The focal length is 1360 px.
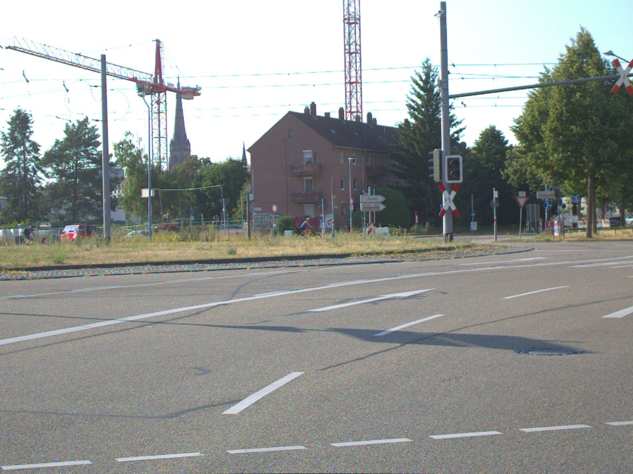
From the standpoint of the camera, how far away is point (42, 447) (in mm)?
8832

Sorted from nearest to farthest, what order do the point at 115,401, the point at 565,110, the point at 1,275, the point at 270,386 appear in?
1. the point at 115,401
2. the point at 270,386
3. the point at 1,275
4. the point at 565,110

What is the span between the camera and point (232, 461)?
829cm

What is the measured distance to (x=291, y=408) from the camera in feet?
34.5

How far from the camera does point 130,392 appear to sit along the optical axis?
11458 mm

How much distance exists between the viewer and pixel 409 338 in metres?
16.2

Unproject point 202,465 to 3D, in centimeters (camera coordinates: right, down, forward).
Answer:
(-68, 136, 811)

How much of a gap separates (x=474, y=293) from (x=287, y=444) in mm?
14583

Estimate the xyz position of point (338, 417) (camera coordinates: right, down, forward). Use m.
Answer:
(0.16, 1.33, 10.07)

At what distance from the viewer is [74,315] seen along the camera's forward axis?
19.5 meters

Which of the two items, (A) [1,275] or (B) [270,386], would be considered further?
(A) [1,275]

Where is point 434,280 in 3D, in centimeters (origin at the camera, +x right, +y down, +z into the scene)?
(233, 86, 2681)

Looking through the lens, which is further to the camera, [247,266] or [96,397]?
[247,266]

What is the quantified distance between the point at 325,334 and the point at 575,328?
316 centimetres

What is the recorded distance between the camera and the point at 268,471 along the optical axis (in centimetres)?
801

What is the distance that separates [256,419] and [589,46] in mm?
72384

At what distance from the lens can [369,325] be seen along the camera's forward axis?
17915 mm

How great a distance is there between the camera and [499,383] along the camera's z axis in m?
11.9

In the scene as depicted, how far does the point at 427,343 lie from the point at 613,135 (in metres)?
63.1

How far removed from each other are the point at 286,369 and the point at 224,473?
5.22 meters

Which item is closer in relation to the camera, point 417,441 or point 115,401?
point 417,441

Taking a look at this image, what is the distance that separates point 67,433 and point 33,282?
18.9 m

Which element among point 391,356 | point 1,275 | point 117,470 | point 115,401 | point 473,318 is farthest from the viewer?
point 1,275
